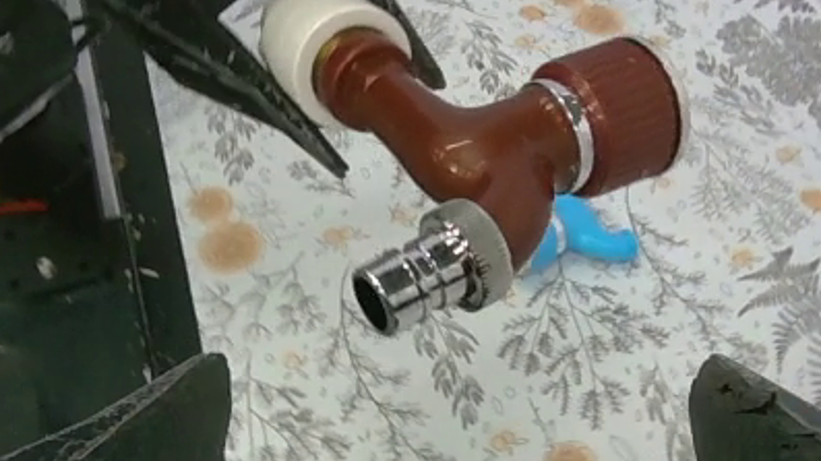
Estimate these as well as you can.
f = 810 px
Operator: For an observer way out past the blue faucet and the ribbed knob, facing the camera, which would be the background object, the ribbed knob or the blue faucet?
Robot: the ribbed knob
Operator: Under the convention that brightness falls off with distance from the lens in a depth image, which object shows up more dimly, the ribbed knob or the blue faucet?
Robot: the blue faucet
